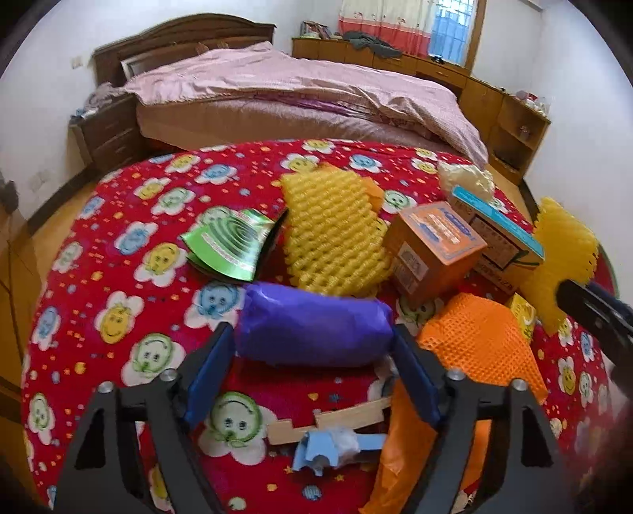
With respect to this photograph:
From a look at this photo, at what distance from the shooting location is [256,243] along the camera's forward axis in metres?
0.160

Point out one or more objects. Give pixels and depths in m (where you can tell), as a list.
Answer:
- blue-topped carton [503,237]: 0.134 m
- wooden strip [328,421]: 0.091 m
- yellow foam net [332,237]
- purple wrapped roll [313,330]: 0.102 m
- pale blue scrap [325,451]: 0.069 m
- orange box [433,247]: 0.114 m

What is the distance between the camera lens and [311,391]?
107mm

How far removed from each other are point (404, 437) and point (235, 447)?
7.6 centimetres

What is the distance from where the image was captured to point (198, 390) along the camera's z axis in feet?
0.221

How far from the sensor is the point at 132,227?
0.548 feet

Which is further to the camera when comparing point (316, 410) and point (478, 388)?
point (316, 410)

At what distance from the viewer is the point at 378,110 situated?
25.84 inches

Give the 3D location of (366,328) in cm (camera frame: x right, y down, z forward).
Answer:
(2.4, 3.0, 10.5)

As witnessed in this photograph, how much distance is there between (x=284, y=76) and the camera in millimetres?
827

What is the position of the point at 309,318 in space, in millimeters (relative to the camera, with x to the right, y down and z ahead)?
(-2, 25, 102)

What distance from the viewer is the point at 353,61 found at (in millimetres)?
2224

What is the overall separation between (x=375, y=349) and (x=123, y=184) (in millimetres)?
301

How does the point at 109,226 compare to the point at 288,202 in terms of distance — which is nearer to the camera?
the point at 288,202

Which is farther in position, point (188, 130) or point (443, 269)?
point (188, 130)

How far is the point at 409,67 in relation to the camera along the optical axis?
2.002 meters

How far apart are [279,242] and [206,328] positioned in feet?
0.241

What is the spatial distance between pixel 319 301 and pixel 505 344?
0.107 meters
